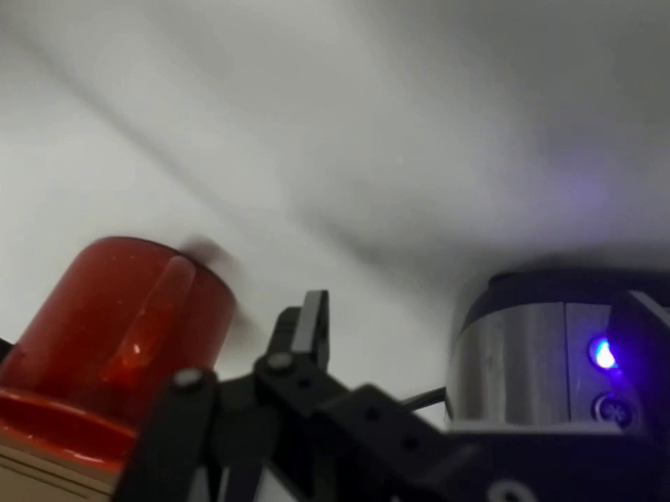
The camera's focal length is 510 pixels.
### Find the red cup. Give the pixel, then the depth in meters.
[119, 328], 0.213 meters

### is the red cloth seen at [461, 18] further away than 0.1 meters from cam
red cloth not visible

